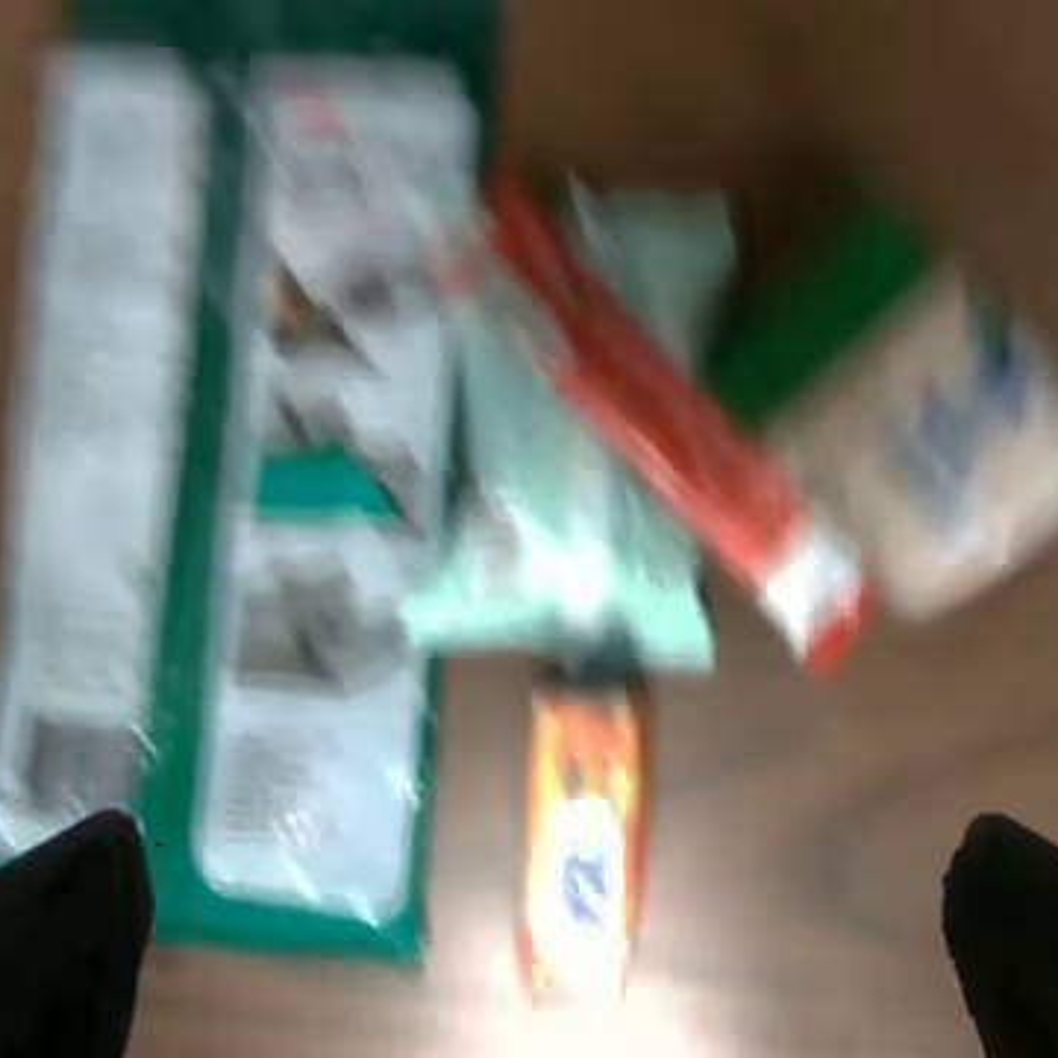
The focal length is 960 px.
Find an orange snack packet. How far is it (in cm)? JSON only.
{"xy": [586, 706], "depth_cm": 23.6}
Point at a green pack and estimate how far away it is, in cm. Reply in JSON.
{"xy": [216, 695], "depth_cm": 27.8}
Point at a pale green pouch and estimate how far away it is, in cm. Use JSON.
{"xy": [568, 562], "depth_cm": 25.7}
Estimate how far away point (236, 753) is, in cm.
27.7
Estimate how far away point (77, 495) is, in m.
0.284
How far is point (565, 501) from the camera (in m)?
0.256
